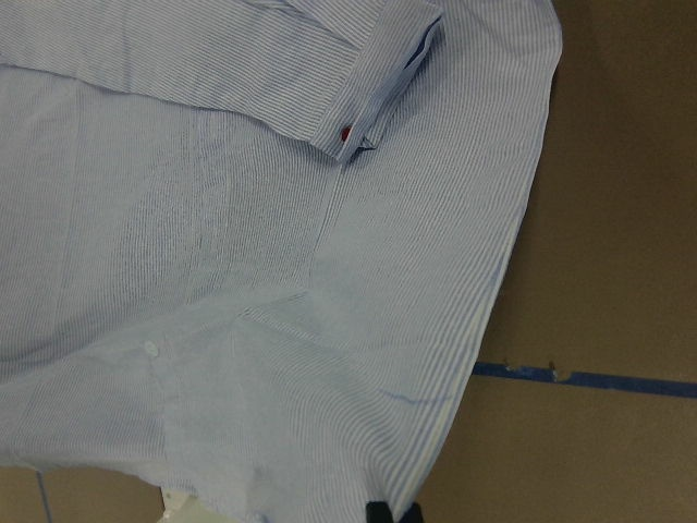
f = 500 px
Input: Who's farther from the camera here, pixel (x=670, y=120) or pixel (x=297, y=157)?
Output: pixel (x=297, y=157)
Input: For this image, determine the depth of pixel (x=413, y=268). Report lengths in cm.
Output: 29.2
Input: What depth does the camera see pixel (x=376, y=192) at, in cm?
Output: 32.9
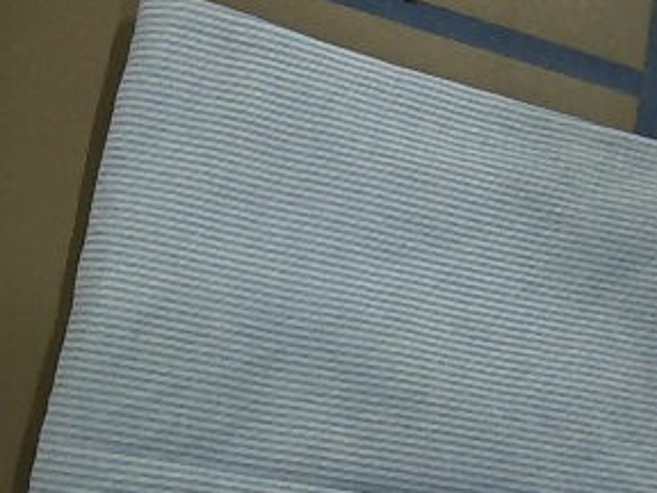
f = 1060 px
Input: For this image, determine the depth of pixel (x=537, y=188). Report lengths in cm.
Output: 34.7
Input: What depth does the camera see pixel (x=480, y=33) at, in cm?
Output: 36.1
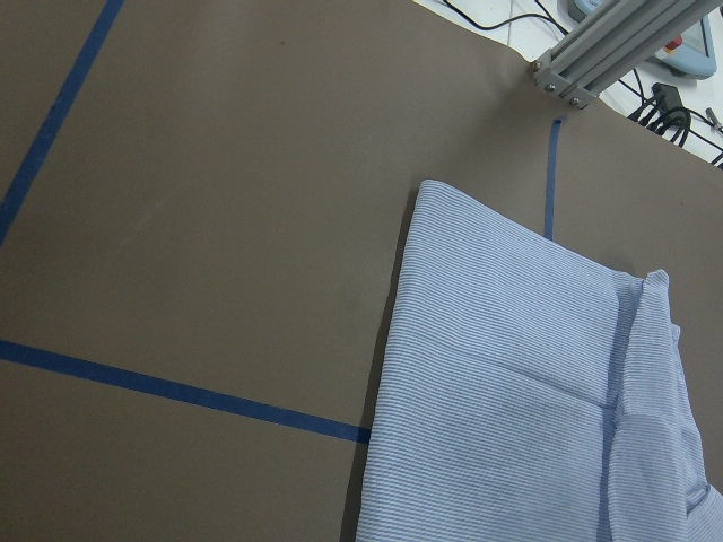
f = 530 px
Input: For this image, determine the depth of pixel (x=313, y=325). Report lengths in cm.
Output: 36.2
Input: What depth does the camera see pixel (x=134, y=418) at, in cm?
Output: 30.1
